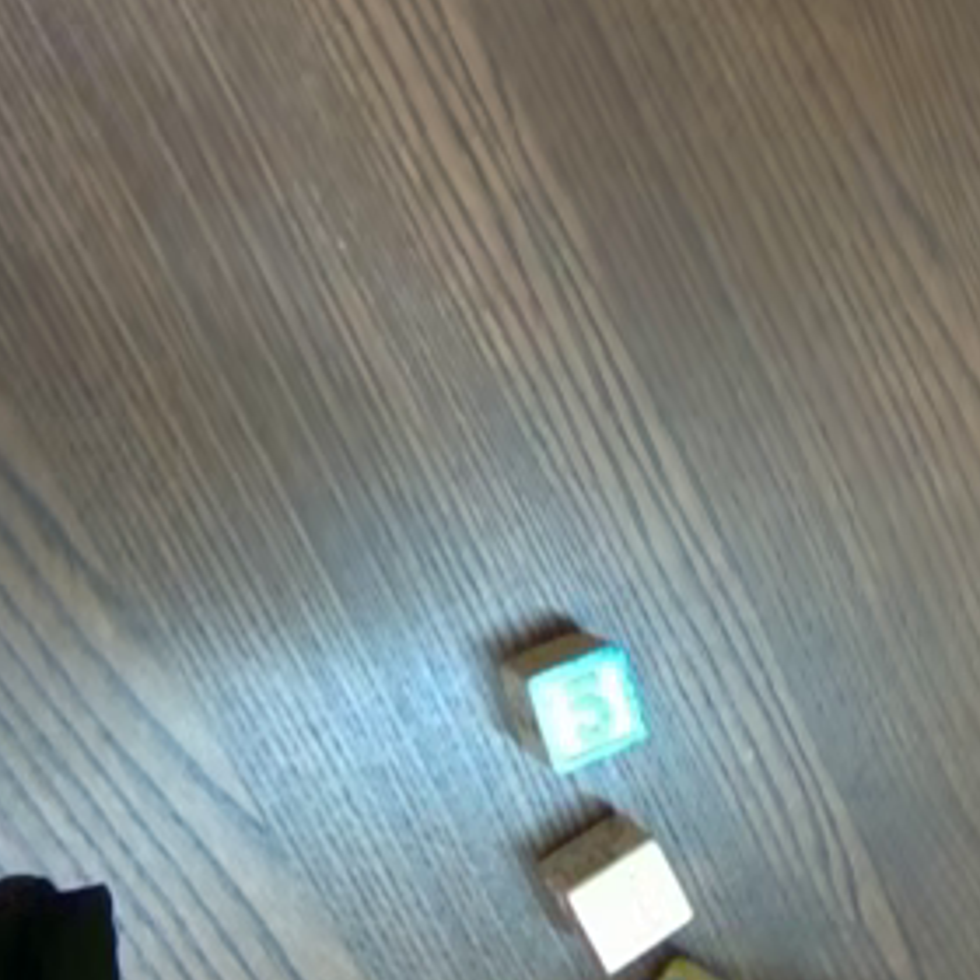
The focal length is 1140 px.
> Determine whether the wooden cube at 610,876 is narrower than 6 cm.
Yes.
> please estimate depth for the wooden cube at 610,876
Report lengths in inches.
Around 12.9 in.
